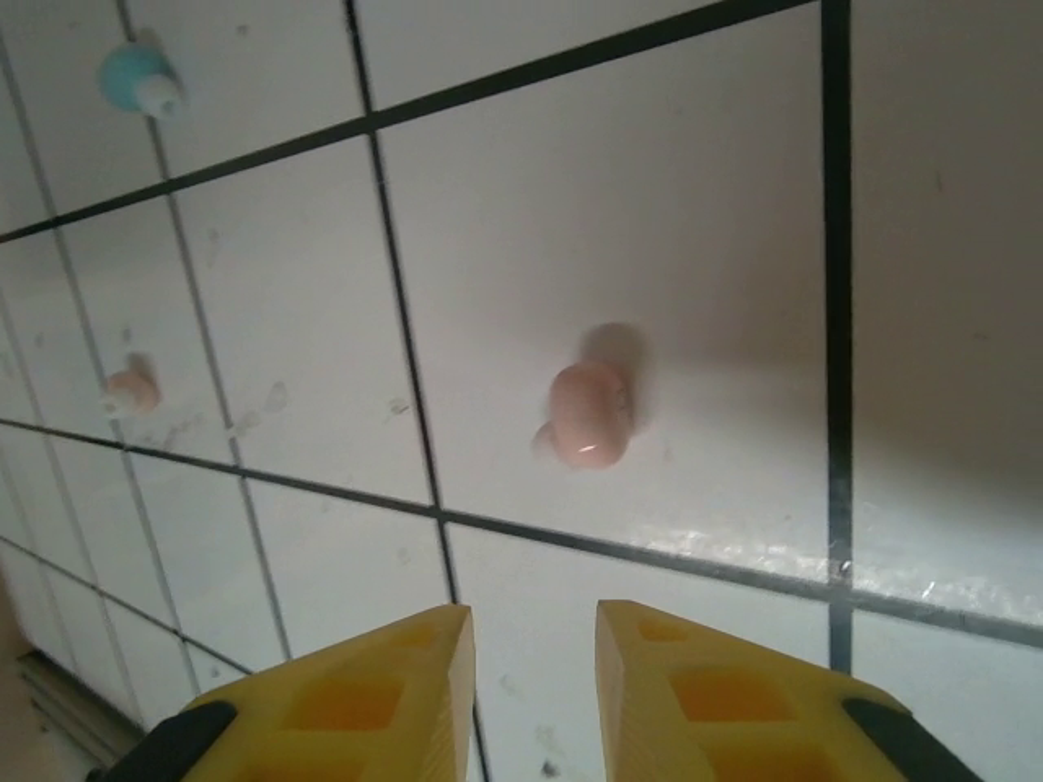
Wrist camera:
What width must the gripper clear to close on the pink earbud at [587, 416] (centimeters)?
Answer:
1.9 cm
So how far is the light blue earbud at [140, 77] from the pink earbud at [587, 416] (centimeters)?
Answer:
16.7 cm
I want the one farther from the camera, the pink earbud at [587, 416] or the light blue earbud at [140, 77].
Answer:
The light blue earbud
